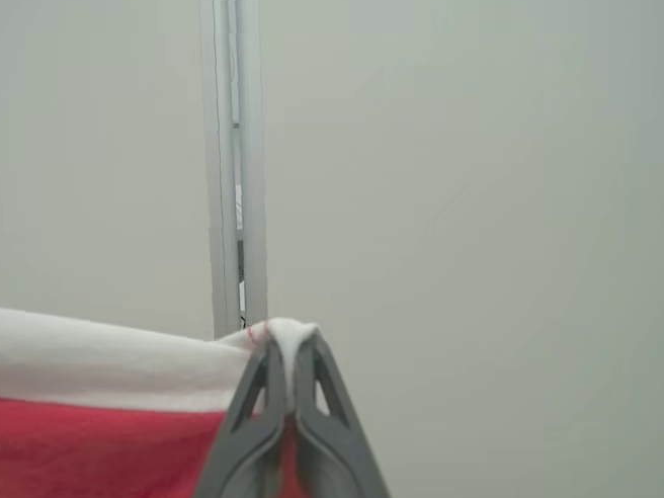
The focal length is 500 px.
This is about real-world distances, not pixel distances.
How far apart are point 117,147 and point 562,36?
0.597 metres

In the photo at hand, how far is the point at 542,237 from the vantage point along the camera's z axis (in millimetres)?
652

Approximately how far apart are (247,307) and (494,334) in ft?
1.064

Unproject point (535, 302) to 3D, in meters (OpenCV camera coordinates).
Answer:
(0.255, 0.067, 0.649)

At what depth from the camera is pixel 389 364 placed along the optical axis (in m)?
0.660

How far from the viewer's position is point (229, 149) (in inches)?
26.80

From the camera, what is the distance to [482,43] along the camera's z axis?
0.661 m

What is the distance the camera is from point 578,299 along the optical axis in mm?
645

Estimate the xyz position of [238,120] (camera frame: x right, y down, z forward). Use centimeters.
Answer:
(-12.9, -17.6, 68.1)

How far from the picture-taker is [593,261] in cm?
64.6

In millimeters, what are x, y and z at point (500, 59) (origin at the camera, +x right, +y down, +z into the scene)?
(212, -240, 659)

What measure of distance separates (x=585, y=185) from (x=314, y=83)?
368mm

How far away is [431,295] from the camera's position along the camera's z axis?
66.0 cm

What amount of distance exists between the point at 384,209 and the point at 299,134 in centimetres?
15.3

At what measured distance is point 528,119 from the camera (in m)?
0.656

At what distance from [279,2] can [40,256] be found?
0.484 metres

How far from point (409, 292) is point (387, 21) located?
356 millimetres

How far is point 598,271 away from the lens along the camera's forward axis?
645 mm
